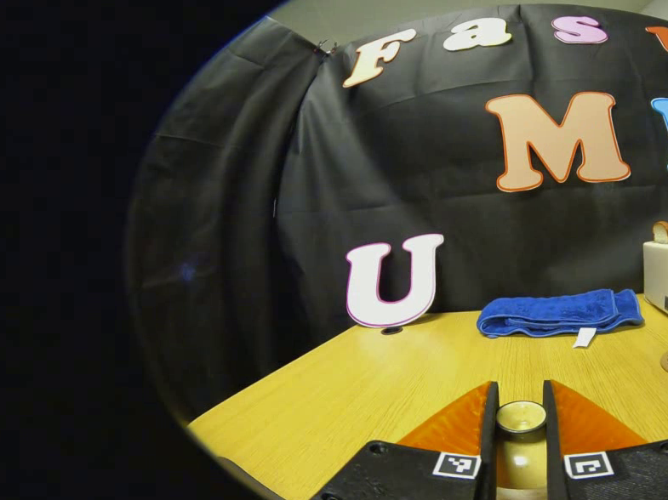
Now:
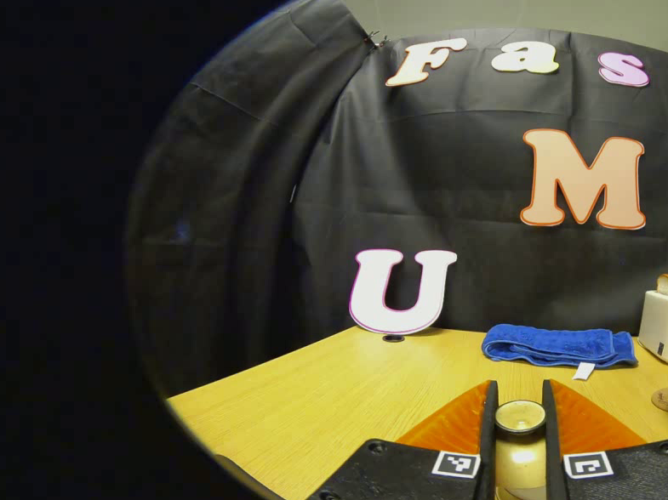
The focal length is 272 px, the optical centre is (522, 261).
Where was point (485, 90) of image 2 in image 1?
[441, 71]
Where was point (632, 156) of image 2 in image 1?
[604, 108]
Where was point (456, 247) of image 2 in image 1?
[441, 228]
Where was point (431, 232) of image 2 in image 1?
[413, 218]
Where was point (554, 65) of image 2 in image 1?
[507, 35]
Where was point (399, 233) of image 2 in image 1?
[383, 225]
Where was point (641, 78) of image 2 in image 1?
[599, 35]
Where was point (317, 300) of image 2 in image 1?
[316, 306]
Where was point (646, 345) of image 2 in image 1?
[652, 301]
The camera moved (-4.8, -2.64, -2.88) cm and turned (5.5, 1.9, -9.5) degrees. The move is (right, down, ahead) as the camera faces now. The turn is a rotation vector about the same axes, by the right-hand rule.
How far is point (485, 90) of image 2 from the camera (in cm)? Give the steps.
Match in image 1: (441, 71)
Lens distortion: too large to triangulate
Depth ≈ 70.2 cm
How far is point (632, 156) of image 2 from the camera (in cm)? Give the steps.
Match in image 1: (604, 108)
Lens distortion: too large to triangulate
Depth ≈ 69.0 cm
